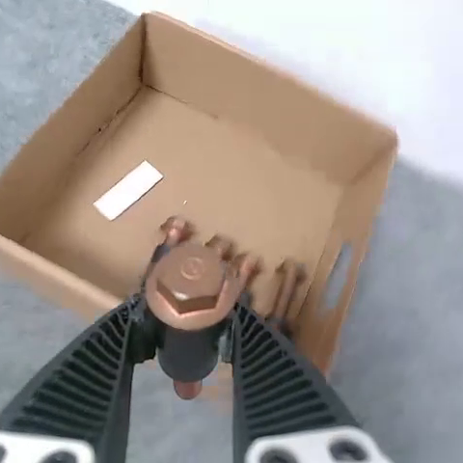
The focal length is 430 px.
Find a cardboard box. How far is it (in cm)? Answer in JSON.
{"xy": [270, 164], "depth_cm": 34.5}
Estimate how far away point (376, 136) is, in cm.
29.4
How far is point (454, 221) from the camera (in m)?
0.365
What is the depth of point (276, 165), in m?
0.346
